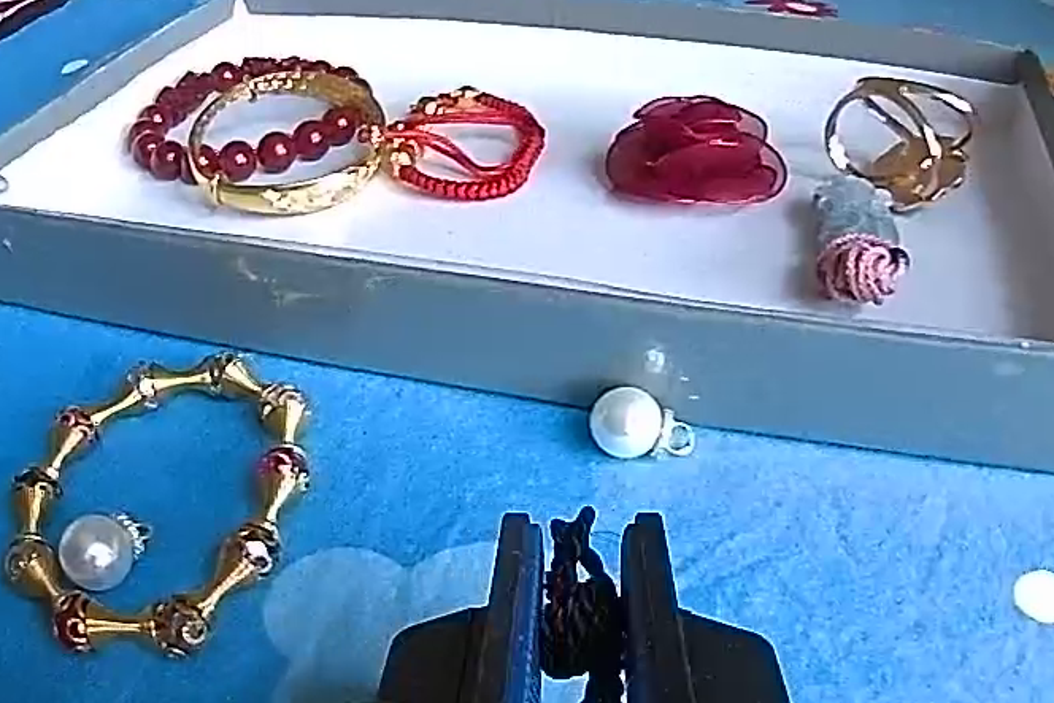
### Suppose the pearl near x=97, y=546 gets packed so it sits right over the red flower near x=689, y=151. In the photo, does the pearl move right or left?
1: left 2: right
2

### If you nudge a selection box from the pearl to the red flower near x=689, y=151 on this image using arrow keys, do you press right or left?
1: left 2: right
2

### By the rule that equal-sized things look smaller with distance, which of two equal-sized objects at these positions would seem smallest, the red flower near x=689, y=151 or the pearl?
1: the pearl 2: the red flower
2

